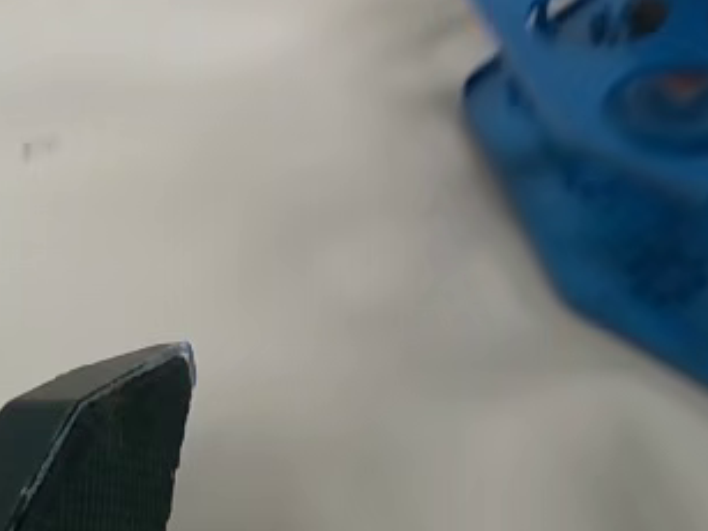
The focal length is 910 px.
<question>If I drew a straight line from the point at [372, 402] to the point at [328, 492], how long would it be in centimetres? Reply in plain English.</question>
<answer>The 3D distance between the point at [372, 402] and the point at [328, 492] comes to 2.1 cm.</answer>
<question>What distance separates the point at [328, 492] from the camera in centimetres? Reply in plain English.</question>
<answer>Along the camera's viewing axis, the point at [328, 492] is 15.4 cm out.</answer>
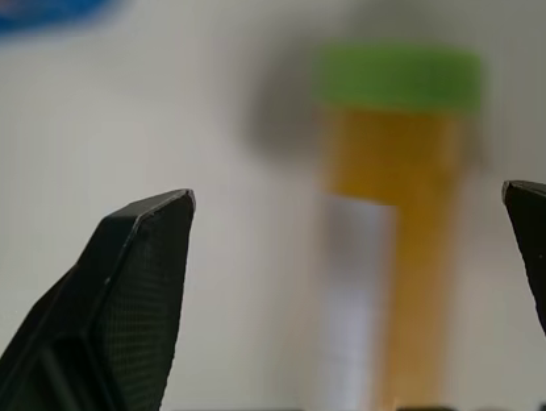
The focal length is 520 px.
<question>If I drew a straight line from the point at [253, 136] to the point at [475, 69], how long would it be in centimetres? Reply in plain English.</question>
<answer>The 3D distance between the point at [253, 136] and the point at [475, 69] comes to 5.3 cm.</answer>
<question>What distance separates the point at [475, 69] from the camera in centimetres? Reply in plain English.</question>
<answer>Along the camera's viewing axis, the point at [475, 69] is 10.5 cm out.</answer>
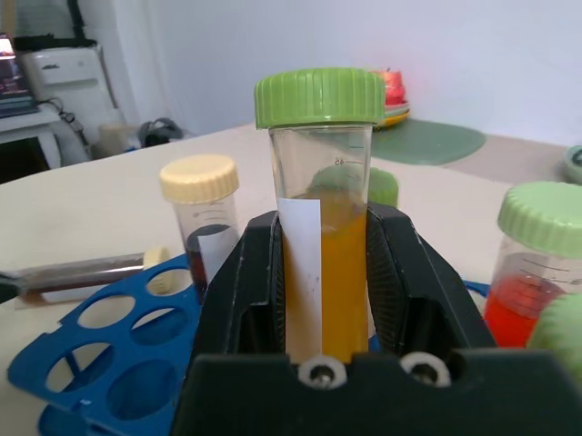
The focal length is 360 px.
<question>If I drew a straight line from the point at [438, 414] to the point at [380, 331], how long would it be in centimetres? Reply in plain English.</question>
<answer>The 3D distance between the point at [438, 414] and the point at [380, 331] comes to 3.0 cm.</answer>
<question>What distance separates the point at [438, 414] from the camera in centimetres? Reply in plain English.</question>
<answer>Along the camera's viewing axis, the point at [438, 414] is 4.9 cm out.</answer>
